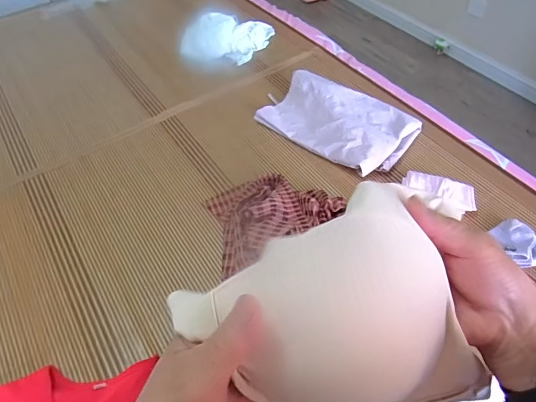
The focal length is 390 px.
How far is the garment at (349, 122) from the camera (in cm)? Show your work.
Opposite edges: (259, 108), (388, 171)
Actual size ≈ 33.7 cm
Apparent size = √((388 - 259)² + (171 - 108)²) = 144 px
Depth = focal length × actual size / apparent size = 390 × 33.7 / 144 = 91.3 cm
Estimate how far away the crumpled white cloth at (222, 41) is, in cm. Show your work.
Opposite edges: (183, 32), (268, 45)
Actual size ≈ 25.0 cm
Apparent size = √((268 - 183)² + (45 - 32)²) = 86 px
Depth = focal length × actual size / apparent size = 390 × 25.0 / 86 = 113.4 cm
